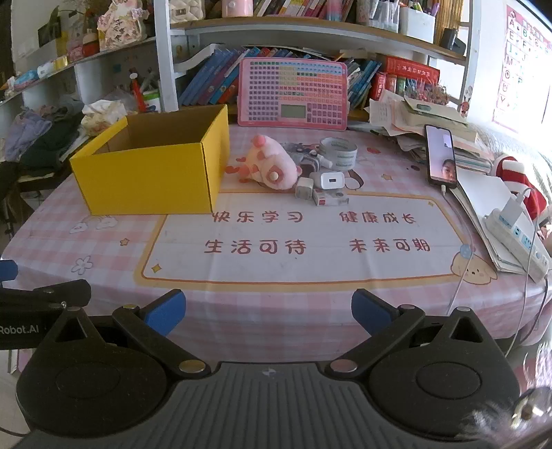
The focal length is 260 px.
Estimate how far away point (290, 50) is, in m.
0.643
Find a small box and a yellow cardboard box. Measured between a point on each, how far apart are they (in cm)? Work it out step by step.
Small box: pixel (334, 197), depth ≈ 40.6 cm
Yellow cardboard box: pixel (164, 162), depth ≈ 33.1 cm
Offset across the image ≈ 25.6 cm
Depth offset = 40.6 − 33.1 = 7.5 cm
Total distance = √(offset across the image² + depth offset²) = √(25.6² + 7.5²) = 26.7 cm
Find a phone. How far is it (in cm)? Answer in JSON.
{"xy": [441, 162], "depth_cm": 46.6}
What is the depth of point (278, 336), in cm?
29.3
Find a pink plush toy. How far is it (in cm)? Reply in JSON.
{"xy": [267, 164], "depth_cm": 40.9}
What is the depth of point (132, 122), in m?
0.481
